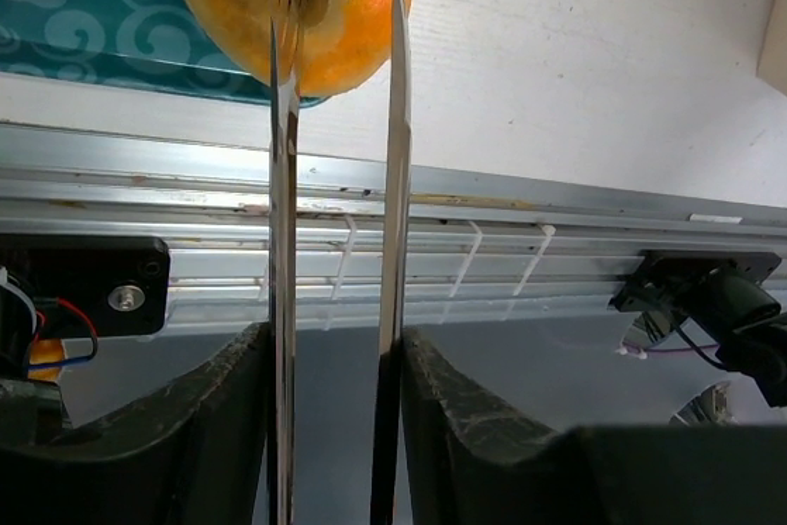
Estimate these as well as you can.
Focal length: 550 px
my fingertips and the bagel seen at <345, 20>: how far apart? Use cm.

about 12.8 cm

